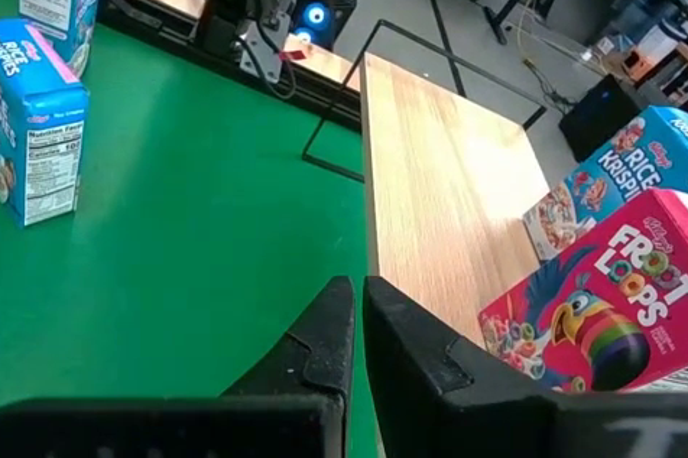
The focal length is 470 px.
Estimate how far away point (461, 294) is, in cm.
29.2
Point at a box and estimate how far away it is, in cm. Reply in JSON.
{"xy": [28, 94], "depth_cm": 26.8}
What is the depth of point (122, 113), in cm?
45.9
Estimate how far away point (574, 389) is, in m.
0.21
